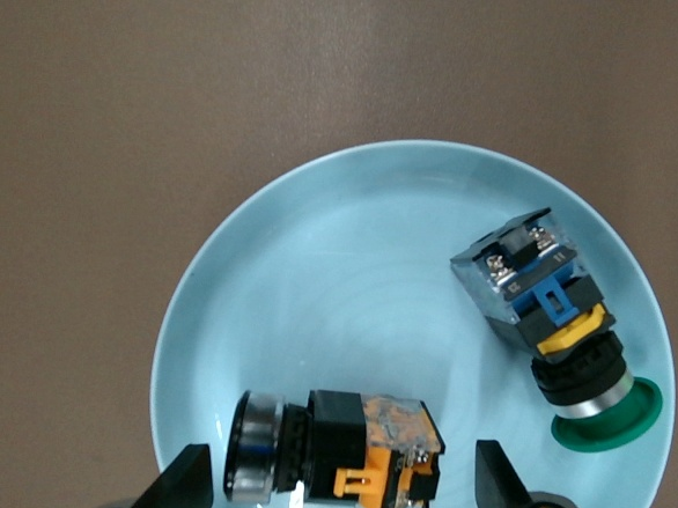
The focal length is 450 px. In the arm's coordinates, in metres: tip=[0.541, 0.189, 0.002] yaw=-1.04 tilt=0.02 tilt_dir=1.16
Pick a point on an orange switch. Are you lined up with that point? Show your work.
Orange switch: pixel (334, 456)
Going straight down, the gripper lands at: (345, 452)
Offset right in the image ≈ 0.000 m
Offset up in the image ≈ 0.013 m
Image right, in the arm's axes = (cos(yaw), sin(yaw)) = (cos(-1.04), sin(-1.04)) = (0.506, -0.862)
Image up, in the arm's axes = (-sin(yaw), cos(yaw)) = (0.862, 0.506)
Move = offset right × image right + offset up × image up = 0.000 × (0.506, -0.862) + 0.013 × (0.862, 0.506) = (0.011, 0.007) m
Goal = tip + move = (0.541, 0.189) + (0.011, 0.007) = (0.552, 0.196) m
Length of the move = √(0.011² + 0.007²) = 0.013 m
Lined up (within 0.02 m)? 0.013 < 0.02, so yes
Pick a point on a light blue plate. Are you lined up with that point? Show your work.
Light blue plate: pixel (346, 265)
Going straight down, the gripper lands at: (345, 452)
Offset right in the image ≈ 0.001 m
Offset up in the image ≈ 0.069 m
Image right, in the arm's axes = (cos(yaw), sin(yaw)) = (cos(-1.04), sin(-1.04)) = (0.506, -0.862)
Image up, in the arm's axes = (-sin(yaw), cos(yaw)) = (0.862, 0.506)
Move = offset right × image right + offset up × image up = 0.001 × (0.506, -0.862) + 0.069 × (0.862, 0.506) = (0.060, 0.034) m
Goal = tip + move = (0.541, 0.189) + (0.060, 0.034) = (0.601, 0.223) m
Length of the move = √(0.060² + 0.034²) = 0.069 m
Lined up (within 0.02 m)? 0.069 ≥ 0.02, so no
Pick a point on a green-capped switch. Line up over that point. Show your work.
Green-capped switch: pixel (555, 324)
Going straight down, the gripper lands at: (345, 452)
Offset right in the image ≈ 0.067 m
Offset up in the image ≈ 0.051 m
Image right, in the arm's axes = (cos(yaw), sin(yaw)) = (cos(-1.04), sin(-1.04)) = (0.506, -0.862)
Image up, in the arm's axes = (-sin(yaw), cos(yaw)) = (0.862, 0.506)
Move = offset right × image right + offset up × image up = 0.067 × (0.506, -0.862) + 0.051 × (0.862, 0.506) = (0.078, -0.032) m
Goal = tip + move = (0.541, 0.189) + (0.078, -0.032) = (0.619, 0.157) m
Length of the move = √(0.078² + (-0.032)²) = 0.084 m
Already lined up (within 0.02 m)? 0.084 ≥ 0.02, so no
